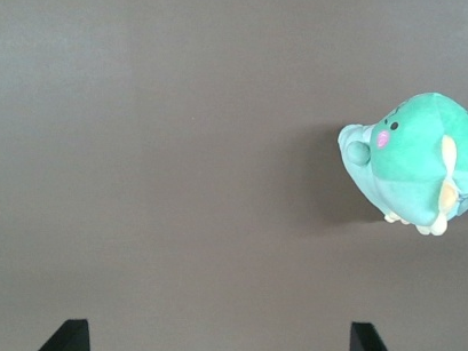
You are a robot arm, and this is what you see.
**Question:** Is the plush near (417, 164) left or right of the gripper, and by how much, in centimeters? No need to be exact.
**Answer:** 16 cm right.

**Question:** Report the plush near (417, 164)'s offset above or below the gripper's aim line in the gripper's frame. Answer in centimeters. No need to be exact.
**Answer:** 4 cm up.

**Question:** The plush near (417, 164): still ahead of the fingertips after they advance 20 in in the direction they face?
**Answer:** No.

